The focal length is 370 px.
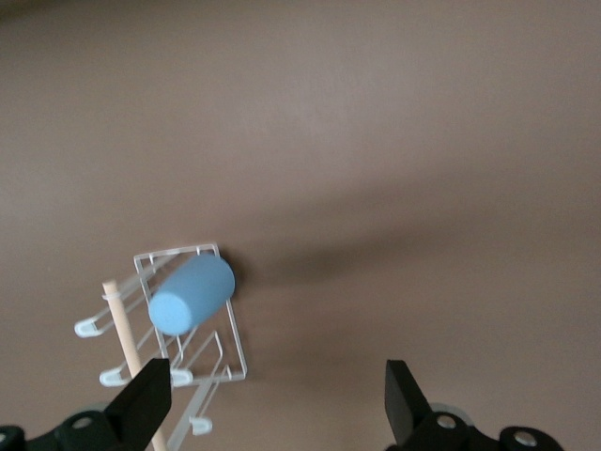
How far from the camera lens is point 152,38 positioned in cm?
48.5

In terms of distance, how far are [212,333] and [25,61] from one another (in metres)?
0.48

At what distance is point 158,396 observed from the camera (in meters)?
0.14

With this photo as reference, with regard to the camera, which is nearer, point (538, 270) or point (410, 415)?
point (410, 415)

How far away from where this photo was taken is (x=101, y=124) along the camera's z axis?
0.52 meters

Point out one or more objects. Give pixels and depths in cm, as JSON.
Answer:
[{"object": "wooden dowel", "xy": [126, 329], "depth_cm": 40.9}]

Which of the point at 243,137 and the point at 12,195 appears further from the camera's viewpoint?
the point at 12,195

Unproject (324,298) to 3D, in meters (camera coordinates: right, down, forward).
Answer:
(0.032, 0.104, 0.552)

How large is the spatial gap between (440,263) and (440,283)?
1.20 inches

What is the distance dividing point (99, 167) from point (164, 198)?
10.8cm

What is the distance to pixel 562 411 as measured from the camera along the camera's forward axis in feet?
1.84

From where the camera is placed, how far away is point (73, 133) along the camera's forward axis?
1.728ft

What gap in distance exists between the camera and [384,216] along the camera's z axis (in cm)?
51.4

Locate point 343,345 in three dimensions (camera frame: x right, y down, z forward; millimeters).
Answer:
(62, 181, 569)

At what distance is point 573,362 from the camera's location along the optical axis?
540 mm

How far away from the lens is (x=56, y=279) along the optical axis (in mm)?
589

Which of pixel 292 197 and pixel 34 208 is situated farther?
pixel 34 208

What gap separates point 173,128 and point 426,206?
372mm
